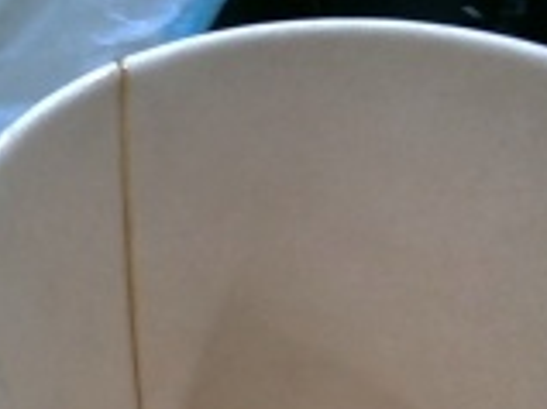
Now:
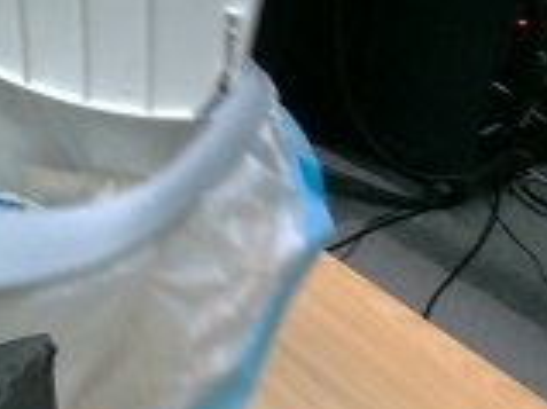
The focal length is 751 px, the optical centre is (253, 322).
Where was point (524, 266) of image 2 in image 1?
hidden
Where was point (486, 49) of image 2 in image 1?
out of view
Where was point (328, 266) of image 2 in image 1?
hidden
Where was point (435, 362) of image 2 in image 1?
hidden
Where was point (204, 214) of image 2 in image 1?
out of view
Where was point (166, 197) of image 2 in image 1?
out of view
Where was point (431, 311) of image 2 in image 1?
hidden
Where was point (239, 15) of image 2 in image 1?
out of view
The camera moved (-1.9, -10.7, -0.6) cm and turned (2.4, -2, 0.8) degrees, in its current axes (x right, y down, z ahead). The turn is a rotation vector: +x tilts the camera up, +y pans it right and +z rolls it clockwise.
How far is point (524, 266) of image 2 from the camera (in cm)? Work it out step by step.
Match in image 1: hidden, so can't triangulate
Estimated depth ≈ 170.9 cm
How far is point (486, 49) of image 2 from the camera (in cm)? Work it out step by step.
Match in image 1: out of view, so can't triangulate
Estimated depth ≈ 162.7 cm
